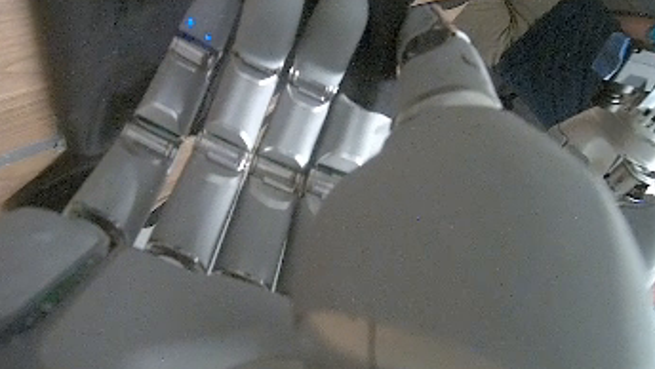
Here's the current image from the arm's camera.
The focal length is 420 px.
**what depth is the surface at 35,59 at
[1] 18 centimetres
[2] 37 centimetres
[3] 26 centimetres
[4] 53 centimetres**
3

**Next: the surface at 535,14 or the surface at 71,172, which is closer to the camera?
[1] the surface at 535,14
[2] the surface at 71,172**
2

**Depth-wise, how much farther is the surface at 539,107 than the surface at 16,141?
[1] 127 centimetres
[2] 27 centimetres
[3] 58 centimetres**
1

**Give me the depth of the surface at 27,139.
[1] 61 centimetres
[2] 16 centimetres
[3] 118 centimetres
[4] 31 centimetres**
4

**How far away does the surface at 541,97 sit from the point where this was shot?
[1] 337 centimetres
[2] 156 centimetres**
2

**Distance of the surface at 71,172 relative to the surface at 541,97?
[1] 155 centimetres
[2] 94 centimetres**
1

